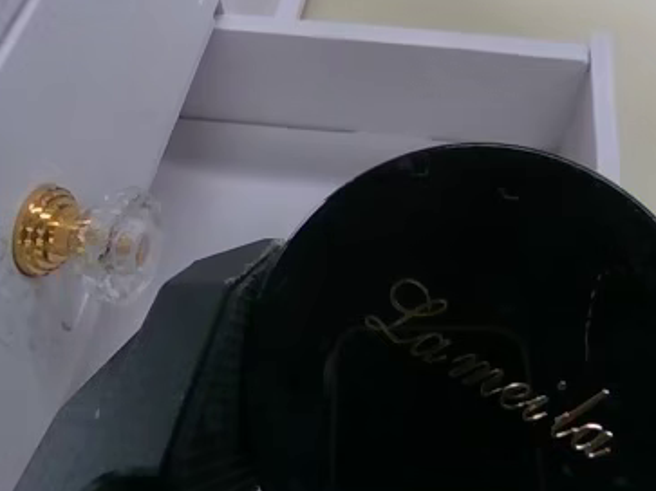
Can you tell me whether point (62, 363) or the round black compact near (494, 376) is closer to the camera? round black compact near (494, 376)
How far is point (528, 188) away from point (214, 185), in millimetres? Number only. 124
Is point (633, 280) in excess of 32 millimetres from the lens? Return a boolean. True
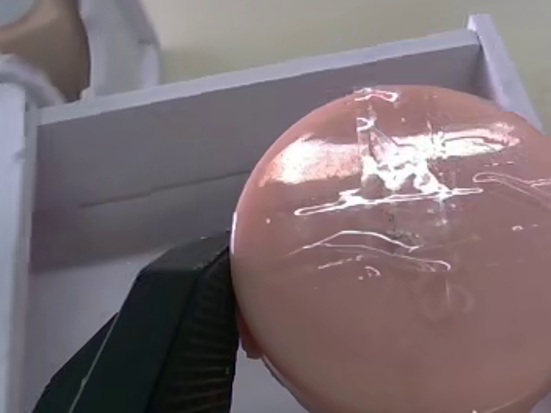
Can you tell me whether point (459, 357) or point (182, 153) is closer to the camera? point (459, 357)
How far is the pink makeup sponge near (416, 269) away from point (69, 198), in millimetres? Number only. 106
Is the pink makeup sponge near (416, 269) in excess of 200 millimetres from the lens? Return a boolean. False
